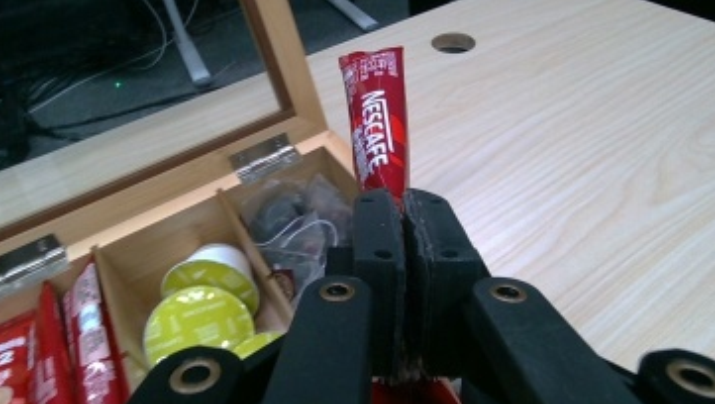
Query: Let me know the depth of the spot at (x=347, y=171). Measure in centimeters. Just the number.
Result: 24.7
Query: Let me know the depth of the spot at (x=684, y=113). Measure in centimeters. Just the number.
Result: 37.5
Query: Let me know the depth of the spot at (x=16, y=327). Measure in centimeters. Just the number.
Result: 21.0
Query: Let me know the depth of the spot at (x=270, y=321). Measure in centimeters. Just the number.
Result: 24.9
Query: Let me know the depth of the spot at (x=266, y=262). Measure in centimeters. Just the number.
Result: 22.1
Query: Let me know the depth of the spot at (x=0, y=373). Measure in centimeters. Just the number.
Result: 18.8
